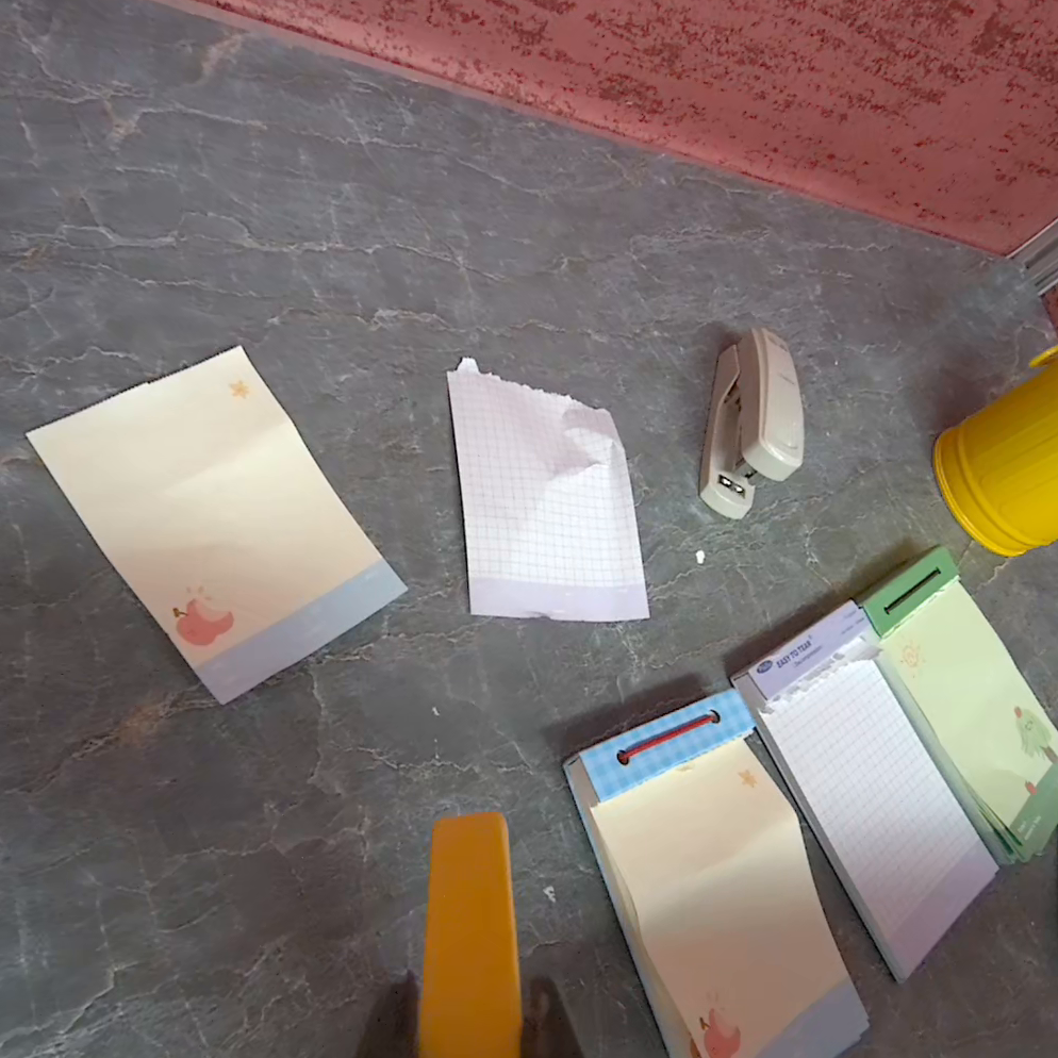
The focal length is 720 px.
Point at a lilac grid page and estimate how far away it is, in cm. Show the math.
Location: (549, 512)
Edge pixels: (537, 390), (560, 619)
Size in the image = sqrt((560 - 537)**2 + (619 - 390)**2) = 230 px
Real size ~ 11.5 cm
Distance from the camera = focal length * real size / size in the image = 720 * 11.5 / 230 = 36.0 cm
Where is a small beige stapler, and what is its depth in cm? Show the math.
Location: (755, 396)
Edge pixels: (744, 516), (770, 331)
Size in the image = sqrt((770 - 744)**2 + (516 - 331)**2) = 187 px
Real size ~ 9.9 cm
Distance from the camera = focal length * real size / size in the image = 720 * 9.9 / 187 = 38.1 cm
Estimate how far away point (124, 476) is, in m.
0.27
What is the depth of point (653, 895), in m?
0.28
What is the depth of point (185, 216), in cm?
32.5
